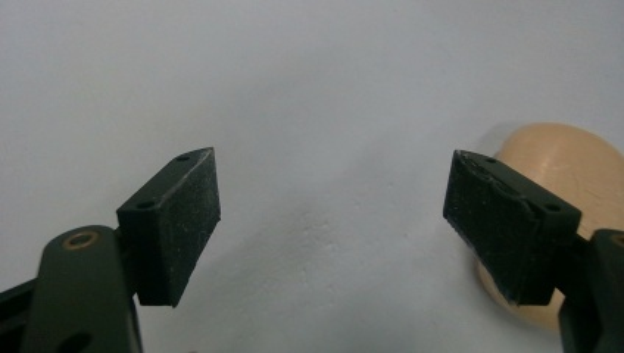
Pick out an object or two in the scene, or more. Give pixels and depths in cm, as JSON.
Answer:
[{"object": "soap bar", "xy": [567, 166], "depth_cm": 13.1}]

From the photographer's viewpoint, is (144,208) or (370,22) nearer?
(144,208)

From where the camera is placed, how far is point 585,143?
13.8 cm

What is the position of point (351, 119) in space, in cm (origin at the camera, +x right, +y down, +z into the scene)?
(2.1, -2.9, 16.7)

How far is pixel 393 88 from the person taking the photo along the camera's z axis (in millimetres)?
176

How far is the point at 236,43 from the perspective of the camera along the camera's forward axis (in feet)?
0.61

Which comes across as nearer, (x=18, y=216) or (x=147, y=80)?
(x=18, y=216)

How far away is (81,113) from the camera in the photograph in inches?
6.37

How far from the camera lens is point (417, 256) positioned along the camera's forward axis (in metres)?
0.14

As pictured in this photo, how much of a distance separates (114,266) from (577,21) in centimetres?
27.9

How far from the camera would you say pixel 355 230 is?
14.3cm

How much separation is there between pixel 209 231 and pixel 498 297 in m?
0.12

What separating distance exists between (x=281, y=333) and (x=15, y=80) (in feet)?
0.62

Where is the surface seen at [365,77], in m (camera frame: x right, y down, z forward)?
(0.031, -0.055, 0.179)

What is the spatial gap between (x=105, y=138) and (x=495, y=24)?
0.24 metres

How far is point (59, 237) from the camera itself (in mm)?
70

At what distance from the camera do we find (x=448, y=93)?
0.580ft

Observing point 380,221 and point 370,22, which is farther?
point 370,22
